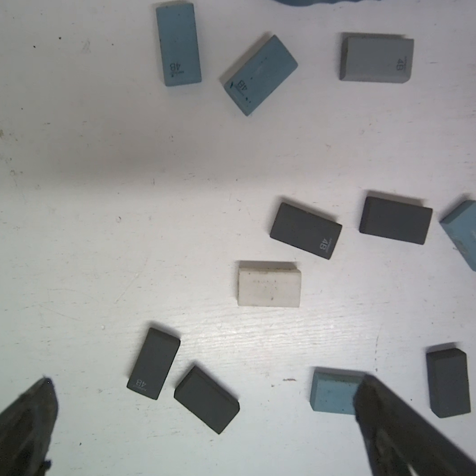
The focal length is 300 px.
Which way, and how far, should the hand shift sideways to be centered on the black eraser located at (198, 392)? [m] Reply in plain English.
The off-center distance of the black eraser located at (198, 392) from the gripper centerline is 0.006 meters to the left.
From the fingertips, how far forward (along the gripper axis) is the dark eraser located at (300, 228)? [m] Reply in plain English.
Looking down the gripper's axis, the fingertips are behind the dark eraser located at (300, 228) by 0.124 meters.
The gripper needs to line up with the off-white eraser located at (267, 286); what side-to-side move does that take? [m] Reply in plain English.
I need to move sideways to line up with the off-white eraser located at (267, 286), and the move is 0.042 meters to the right.
Is the gripper's aim off the dark eraser located at (300, 228) by no more than 0.03 meters?
No.
What forward distance along the gripper's axis separates the fingertips from the off-white eraser located at (267, 286)? [m] Reply in plain English.
Along where the gripper points, the separation between its tips and the off-white eraser located at (267, 286) is 0.109 meters.
How far off is the black eraser located at (198, 392) from whoever took this picture? [m] Reply in plain English.
The distance from the camera to the black eraser located at (198, 392) is 0.222 meters.
